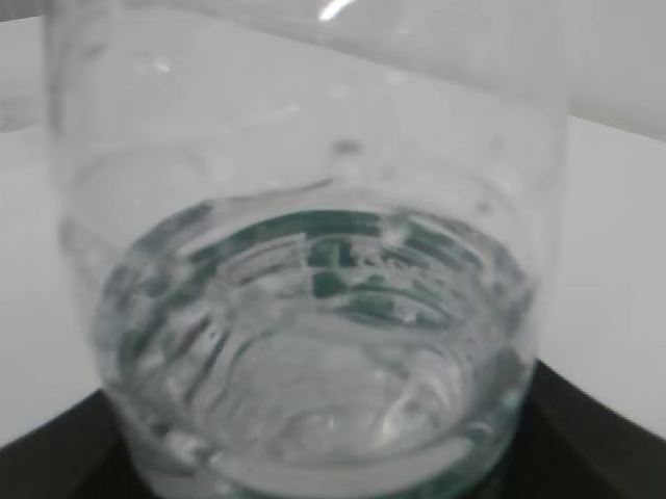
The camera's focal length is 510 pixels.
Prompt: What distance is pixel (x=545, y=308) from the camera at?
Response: The depth of pixel (x=545, y=308) is 19.5cm.

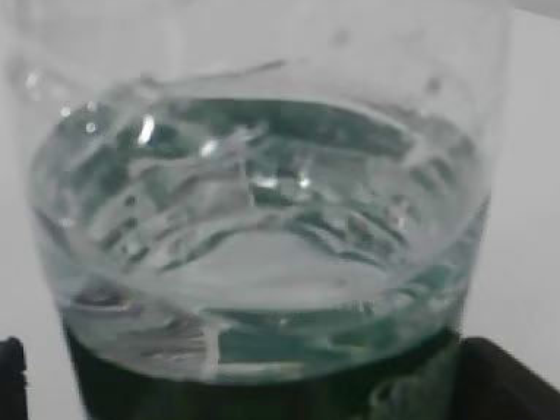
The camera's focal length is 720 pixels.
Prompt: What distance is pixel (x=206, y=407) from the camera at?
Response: The depth of pixel (x=206, y=407) is 8.1cm.

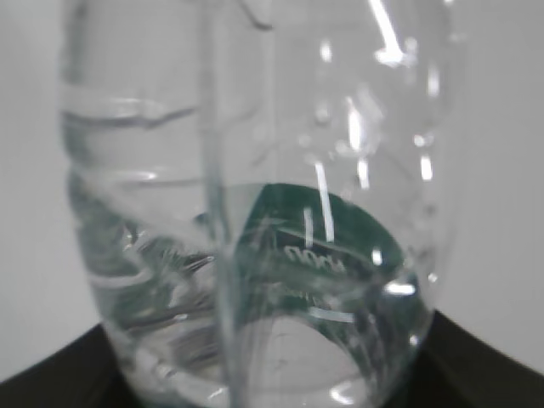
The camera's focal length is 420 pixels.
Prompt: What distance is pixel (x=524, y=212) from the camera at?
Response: The depth of pixel (x=524, y=212) is 25.5cm.

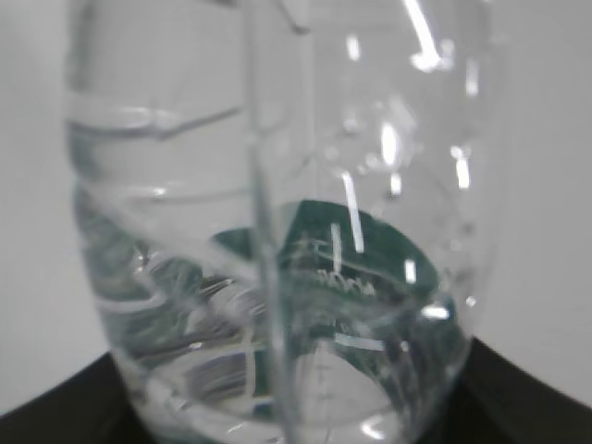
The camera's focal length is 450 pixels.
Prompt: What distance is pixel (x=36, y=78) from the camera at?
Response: The depth of pixel (x=36, y=78) is 27.3cm.

